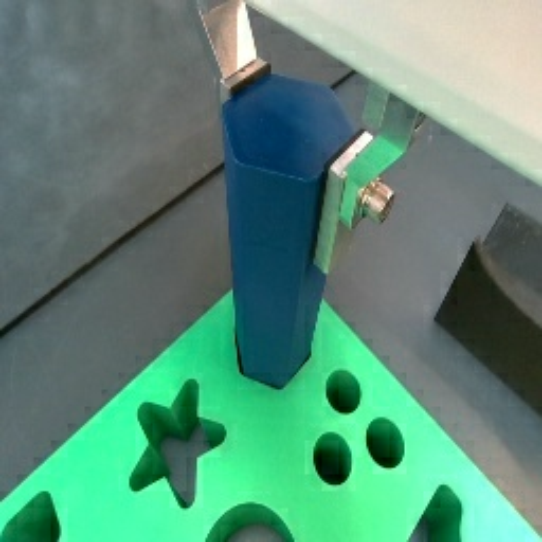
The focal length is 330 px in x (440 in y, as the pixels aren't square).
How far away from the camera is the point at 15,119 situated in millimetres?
283

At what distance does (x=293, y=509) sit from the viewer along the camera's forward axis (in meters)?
0.175

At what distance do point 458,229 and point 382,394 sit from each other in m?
0.199

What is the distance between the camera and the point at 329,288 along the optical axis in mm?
301

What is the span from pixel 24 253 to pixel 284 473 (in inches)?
10.41

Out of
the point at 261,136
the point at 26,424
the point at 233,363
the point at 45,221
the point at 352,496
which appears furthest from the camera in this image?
the point at 45,221

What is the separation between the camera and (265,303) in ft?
0.495

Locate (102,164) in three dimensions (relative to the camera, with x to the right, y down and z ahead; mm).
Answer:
(-157, -79, 319)

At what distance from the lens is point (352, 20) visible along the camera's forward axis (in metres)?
0.076

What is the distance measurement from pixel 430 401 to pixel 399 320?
0.182 feet

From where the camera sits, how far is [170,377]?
0.697ft

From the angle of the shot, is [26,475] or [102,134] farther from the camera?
[102,134]

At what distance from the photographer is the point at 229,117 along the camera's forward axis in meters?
0.123

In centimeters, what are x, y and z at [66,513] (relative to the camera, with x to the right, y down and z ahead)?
(-10.6, 9.7, 17.6)

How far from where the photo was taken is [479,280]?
0.771ft

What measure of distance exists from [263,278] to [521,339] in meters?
0.203

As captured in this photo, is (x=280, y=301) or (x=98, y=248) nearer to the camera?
(x=280, y=301)

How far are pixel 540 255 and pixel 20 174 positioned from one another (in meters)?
0.451

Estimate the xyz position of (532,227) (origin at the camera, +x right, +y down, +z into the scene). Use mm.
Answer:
(231, -30, 283)

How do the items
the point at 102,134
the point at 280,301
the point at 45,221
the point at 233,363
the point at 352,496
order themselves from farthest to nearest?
the point at 102,134 → the point at 45,221 → the point at 233,363 → the point at 352,496 → the point at 280,301

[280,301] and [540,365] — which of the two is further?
[540,365]

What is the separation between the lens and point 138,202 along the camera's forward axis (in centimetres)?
33.6

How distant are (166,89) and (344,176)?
0.979 ft
